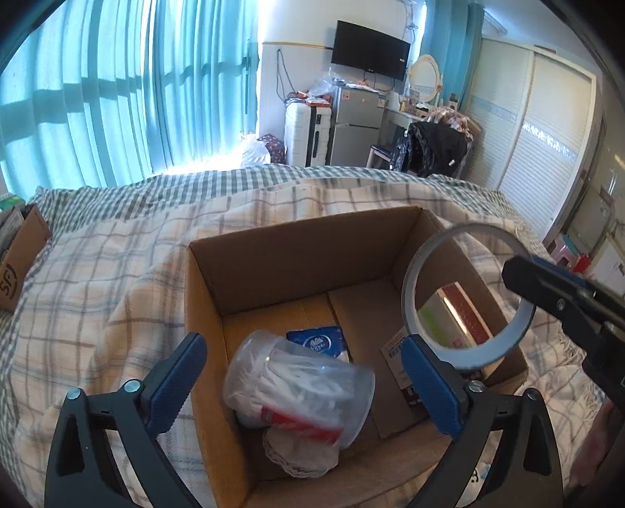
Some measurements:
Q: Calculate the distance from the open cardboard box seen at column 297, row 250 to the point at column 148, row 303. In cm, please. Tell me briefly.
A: Around 15.7 centimeters.
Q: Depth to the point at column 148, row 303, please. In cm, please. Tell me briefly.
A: Close to 20.2 centimeters.
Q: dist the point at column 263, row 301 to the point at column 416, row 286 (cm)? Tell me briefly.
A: About 16.5 centimeters apart.
